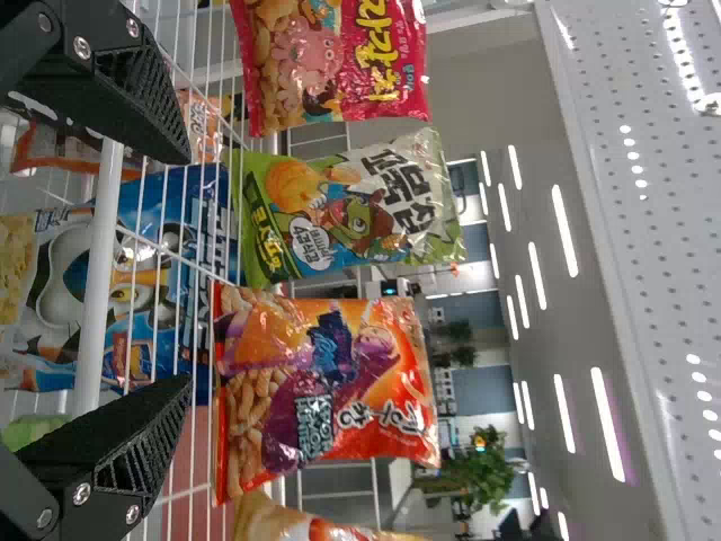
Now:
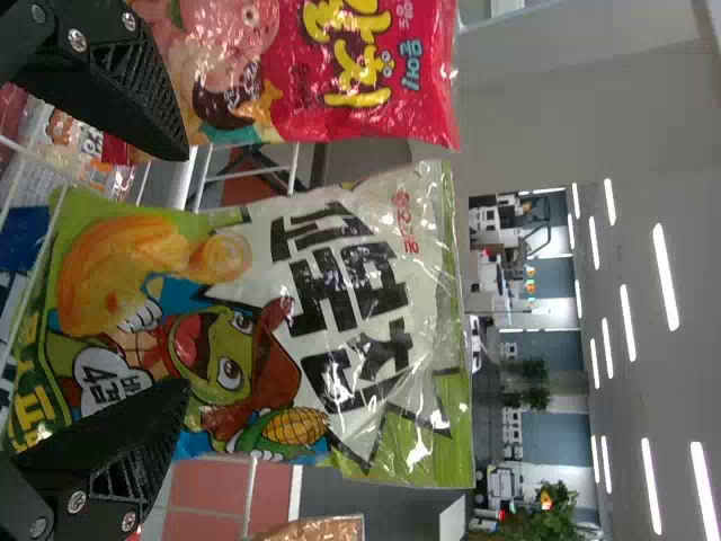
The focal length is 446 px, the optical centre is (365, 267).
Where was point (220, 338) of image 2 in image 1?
[352, 210]
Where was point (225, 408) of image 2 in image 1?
[360, 240]
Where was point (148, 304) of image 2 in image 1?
[321, 196]
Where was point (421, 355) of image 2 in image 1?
[439, 212]
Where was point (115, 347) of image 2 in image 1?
[307, 216]
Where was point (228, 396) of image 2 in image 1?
[358, 235]
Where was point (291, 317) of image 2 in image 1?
[385, 197]
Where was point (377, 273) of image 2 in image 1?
[417, 177]
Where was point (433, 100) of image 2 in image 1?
[419, 96]
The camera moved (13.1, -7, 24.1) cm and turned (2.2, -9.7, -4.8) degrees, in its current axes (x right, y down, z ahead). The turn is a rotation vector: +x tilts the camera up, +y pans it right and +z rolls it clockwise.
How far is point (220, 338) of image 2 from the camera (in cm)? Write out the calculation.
Match in image 1: (352, 210)
Lens distortion: small
With the camera's turn undone = (352, 210) rotated by (-2.2, 9.7, 4.8) degrees = (432, 229)
Shift in x = 432 - 220 = 212 px
Pixels from centre = 432 - 365 = 67 px
Depth = (focal length · move right - pixels from centre · move ahead) / shift = (446 · 13.1 - 67 · 24.1) / 212 = (5842.6 - 1614.7) / 212 = 4227.9 / 212 = 19.9 cm
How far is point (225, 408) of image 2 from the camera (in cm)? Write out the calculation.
Match in image 1: (360, 240)
Lens distortion: small
With the camera's turn undone = (360, 240) rotated by (-2.2, 9.7, 4.8) degrees = (438, 260)
Shift in x = 438 - 225 = 213 px
Pixels from centre = 438 - 365 = 73 px
Depth = (focal length · move right - pixels from centre · move ahead) / shift = (446 · 13.1 - 73 · 24.1) / 213 = (5842.6 - 1759.3) / 213 = 4083.3 / 213 = 19.2 cm
